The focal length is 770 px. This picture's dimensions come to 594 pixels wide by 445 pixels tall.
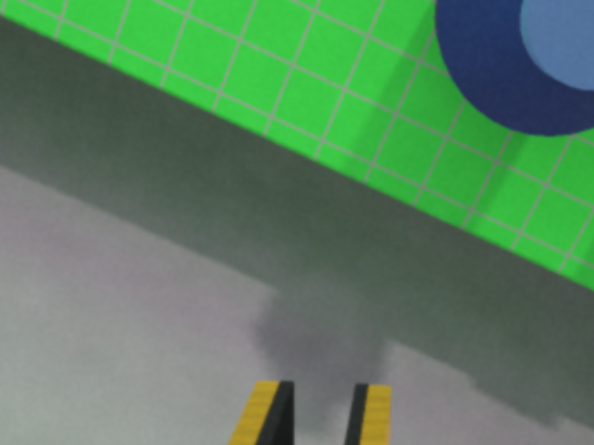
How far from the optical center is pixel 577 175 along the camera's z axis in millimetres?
351

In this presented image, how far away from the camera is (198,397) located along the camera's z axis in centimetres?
34.1

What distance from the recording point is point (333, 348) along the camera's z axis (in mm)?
435

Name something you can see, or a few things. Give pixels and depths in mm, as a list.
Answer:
- bottle [565,12]: 158 mm

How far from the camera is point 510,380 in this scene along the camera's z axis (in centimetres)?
49.2

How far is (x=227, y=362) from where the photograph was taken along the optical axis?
37.7 centimetres

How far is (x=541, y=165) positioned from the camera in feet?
1.158

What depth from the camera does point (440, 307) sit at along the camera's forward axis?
56.8cm
